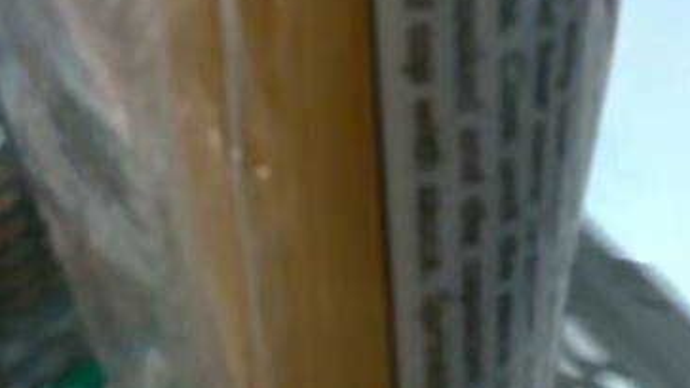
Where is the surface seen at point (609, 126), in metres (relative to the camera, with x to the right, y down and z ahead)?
(0.198, -0.050, 0.446)

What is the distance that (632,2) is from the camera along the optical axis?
0.402m

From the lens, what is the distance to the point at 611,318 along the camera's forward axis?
266 mm

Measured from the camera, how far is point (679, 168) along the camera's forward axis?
41.2 cm

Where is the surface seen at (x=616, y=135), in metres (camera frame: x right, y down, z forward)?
(0.202, -0.043, 0.443)

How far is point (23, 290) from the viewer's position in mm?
399

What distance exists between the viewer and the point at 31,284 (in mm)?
400

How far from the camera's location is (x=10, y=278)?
1.262ft

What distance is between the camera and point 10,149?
0.317m

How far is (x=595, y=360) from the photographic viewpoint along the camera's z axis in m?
0.282

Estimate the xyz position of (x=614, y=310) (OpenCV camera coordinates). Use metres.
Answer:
(0.118, 0.051, 0.263)

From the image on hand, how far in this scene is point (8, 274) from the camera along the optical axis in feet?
1.249
